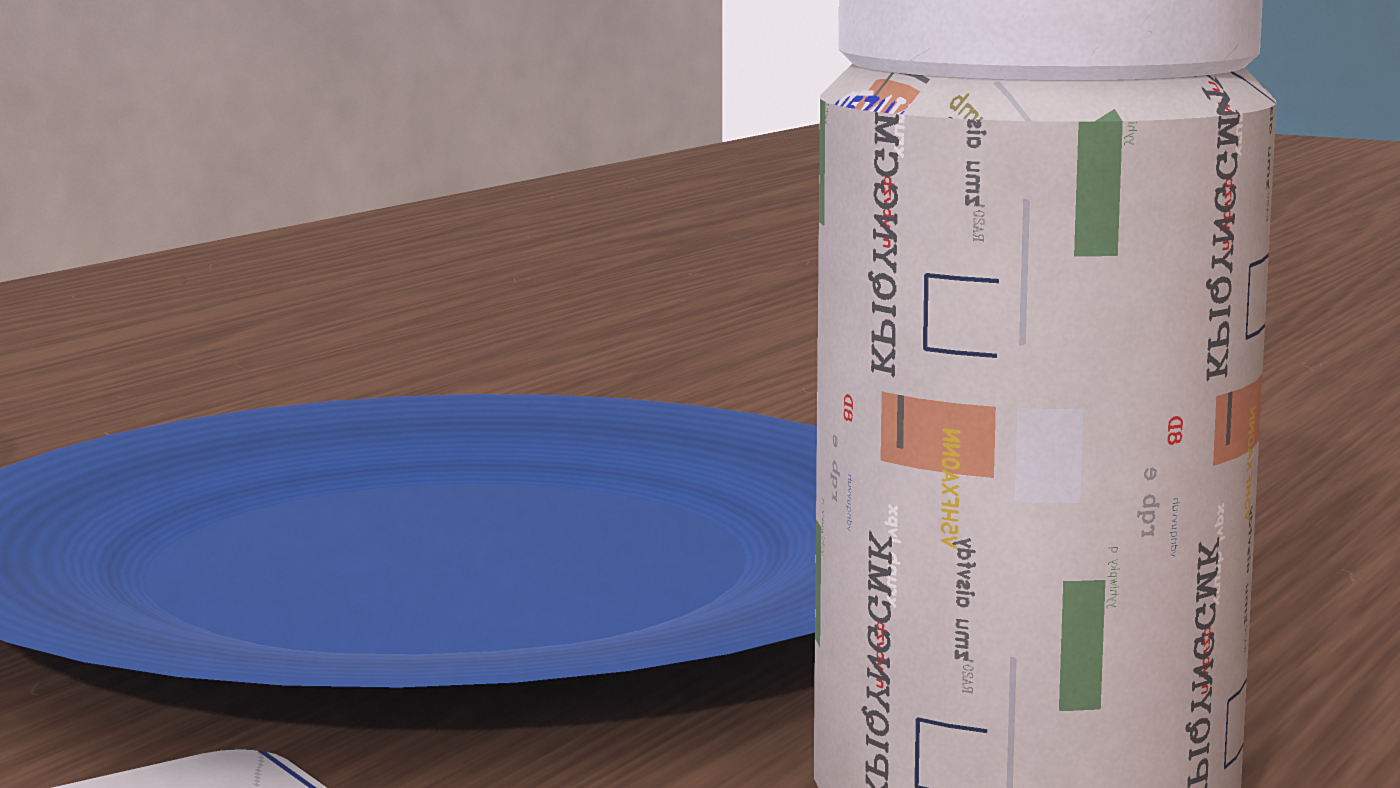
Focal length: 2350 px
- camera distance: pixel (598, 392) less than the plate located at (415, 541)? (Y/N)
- N
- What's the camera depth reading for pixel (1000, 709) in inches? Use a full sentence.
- Pixel (1000, 709) sits 12.9 inches from the camera.
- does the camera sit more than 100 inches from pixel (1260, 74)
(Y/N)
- Y
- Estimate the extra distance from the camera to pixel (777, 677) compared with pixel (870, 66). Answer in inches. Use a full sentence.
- In this image, pixel (777, 677) is behind pixel (870, 66) by roughly 3.8 inches.
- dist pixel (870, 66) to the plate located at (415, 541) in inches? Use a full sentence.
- A straight line from pixel (870, 66) to the plate located at (415, 541) would be 7.7 inches long.
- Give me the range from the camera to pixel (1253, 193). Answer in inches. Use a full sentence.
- Seen from the camera, pixel (1253, 193) lies at a depth of 12.8 inches.
